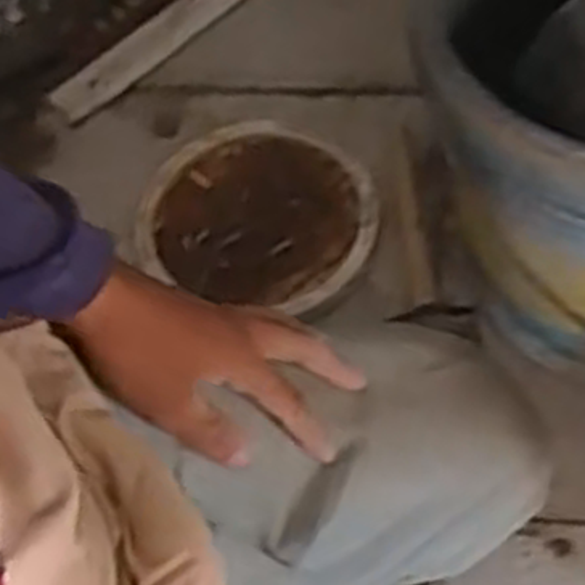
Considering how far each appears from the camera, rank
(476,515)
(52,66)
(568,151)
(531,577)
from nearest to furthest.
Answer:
(568,151) → (476,515) → (531,577) → (52,66)

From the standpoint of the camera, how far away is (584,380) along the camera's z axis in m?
0.889

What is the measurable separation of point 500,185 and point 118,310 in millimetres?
246

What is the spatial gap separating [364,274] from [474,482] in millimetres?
290

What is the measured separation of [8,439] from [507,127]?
0.333 m

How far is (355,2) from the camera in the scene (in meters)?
1.123

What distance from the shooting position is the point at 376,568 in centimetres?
69.5

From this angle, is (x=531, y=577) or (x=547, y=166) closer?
(x=547, y=166)

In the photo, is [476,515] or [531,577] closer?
[476,515]

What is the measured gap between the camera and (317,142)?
1046 mm

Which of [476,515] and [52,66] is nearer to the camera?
[476,515]

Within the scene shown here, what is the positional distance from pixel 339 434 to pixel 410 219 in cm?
33.4

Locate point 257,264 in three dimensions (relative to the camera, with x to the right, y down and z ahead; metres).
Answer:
(-0.027, -0.022, 0.975)

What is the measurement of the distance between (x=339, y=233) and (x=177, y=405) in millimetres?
388

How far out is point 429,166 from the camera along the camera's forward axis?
100.8 cm

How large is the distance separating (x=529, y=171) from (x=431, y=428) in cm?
16.8

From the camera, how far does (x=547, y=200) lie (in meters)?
0.691

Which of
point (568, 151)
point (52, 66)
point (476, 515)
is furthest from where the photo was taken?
point (52, 66)

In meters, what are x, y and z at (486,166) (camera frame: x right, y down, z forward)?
(0.115, -0.075, 0.705)

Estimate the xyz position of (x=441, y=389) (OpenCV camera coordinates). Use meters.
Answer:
(0.093, 0.061, 0.740)

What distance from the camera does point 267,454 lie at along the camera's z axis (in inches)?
27.03

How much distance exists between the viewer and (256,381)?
0.651 meters

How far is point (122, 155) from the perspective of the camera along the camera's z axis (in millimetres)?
1079
